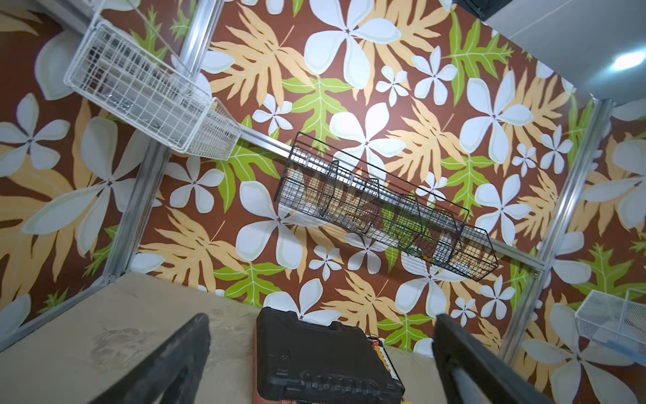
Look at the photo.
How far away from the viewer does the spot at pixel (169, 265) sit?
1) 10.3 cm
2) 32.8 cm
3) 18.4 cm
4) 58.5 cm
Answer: 4
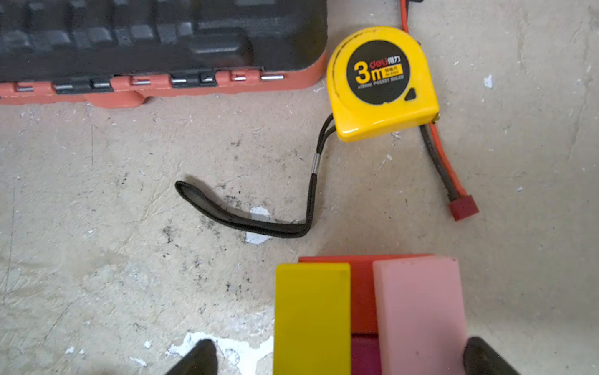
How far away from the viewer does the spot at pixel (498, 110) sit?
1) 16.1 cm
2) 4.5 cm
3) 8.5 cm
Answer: 1
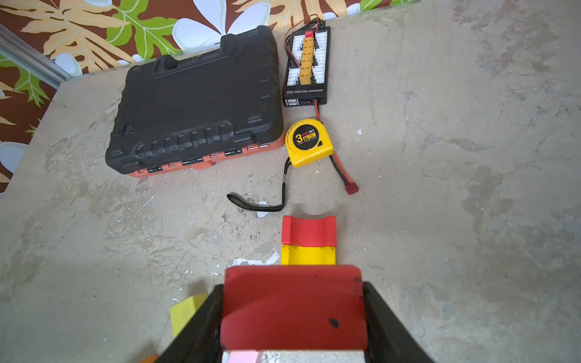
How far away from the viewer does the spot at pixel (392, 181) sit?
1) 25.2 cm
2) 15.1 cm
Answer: 1
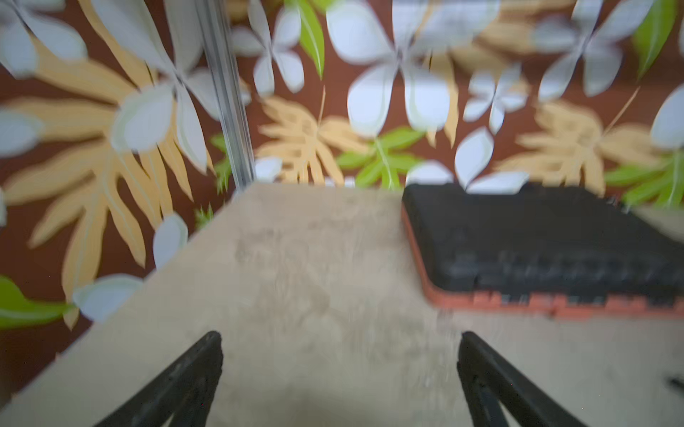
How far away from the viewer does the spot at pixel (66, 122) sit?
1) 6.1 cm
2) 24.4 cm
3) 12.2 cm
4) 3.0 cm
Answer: 2
